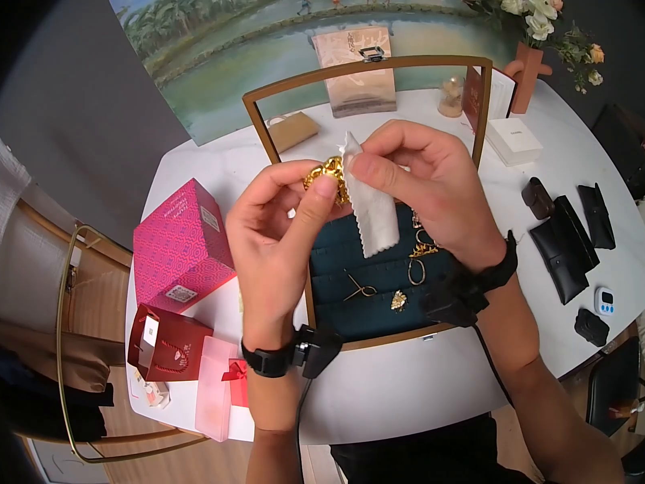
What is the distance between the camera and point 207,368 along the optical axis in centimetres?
39.7

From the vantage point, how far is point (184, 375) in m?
0.374

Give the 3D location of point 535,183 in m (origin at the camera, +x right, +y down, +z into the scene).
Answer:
(0.423, -0.125, 0.352)

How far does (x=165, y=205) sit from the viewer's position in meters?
0.486

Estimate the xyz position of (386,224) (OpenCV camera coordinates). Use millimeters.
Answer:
(49, -14, 185)

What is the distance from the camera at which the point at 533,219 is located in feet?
1.217

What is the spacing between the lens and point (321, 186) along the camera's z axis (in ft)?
0.506

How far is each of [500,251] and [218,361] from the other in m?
0.471

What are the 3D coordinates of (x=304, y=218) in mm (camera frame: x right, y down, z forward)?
(-11, -15, 153)

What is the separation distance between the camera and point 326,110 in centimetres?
63.0

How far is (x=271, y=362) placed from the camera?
0.209 meters

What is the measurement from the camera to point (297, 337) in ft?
0.767

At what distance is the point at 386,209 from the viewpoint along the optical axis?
7.10 inches

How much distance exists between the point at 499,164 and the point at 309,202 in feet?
1.722
